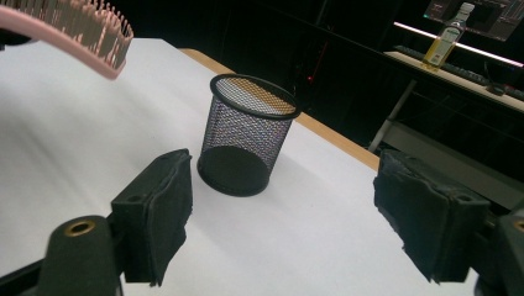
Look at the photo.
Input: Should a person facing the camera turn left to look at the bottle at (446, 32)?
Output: yes
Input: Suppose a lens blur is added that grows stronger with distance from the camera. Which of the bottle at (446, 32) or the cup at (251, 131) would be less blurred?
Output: the cup
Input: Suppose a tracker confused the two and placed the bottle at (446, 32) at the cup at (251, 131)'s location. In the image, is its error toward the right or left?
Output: left
